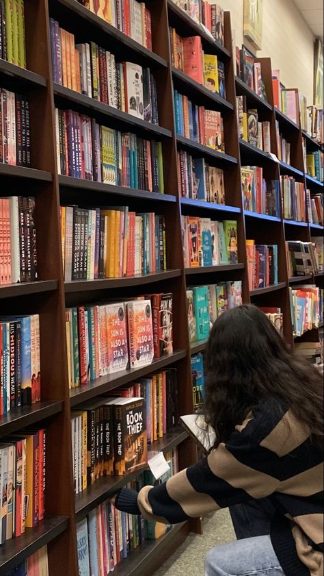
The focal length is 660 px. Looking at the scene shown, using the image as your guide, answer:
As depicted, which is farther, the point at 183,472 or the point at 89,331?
the point at 89,331

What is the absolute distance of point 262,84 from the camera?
4.36 meters

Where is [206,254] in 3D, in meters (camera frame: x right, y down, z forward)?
(0.22, -0.16, 3.22)

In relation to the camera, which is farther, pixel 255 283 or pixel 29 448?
pixel 255 283

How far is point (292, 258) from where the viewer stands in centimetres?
474

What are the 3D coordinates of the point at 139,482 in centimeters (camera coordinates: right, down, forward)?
(-8, 74, 252)

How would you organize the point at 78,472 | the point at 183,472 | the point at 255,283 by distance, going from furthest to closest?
the point at 255,283 → the point at 78,472 → the point at 183,472

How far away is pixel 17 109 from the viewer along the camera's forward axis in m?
1.82

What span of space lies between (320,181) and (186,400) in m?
3.66

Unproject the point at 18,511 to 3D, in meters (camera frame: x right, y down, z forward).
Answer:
(-0.38, 0.59, 1.75)

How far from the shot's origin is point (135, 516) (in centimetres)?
241

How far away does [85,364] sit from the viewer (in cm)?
208

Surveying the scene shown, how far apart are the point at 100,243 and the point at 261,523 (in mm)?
1033

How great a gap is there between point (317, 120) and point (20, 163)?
179 inches

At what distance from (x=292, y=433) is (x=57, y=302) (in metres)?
0.75

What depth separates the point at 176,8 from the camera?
2816 mm

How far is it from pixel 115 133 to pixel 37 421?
1115 mm

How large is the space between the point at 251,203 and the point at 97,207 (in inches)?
66.8

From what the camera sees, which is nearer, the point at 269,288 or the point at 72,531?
the point at 72,531

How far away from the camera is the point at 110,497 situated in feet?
7.06

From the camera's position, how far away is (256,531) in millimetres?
2018

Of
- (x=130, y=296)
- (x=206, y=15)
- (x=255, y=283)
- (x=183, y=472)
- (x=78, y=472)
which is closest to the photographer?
(x=183, y=472)

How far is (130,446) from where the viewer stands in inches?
88.0
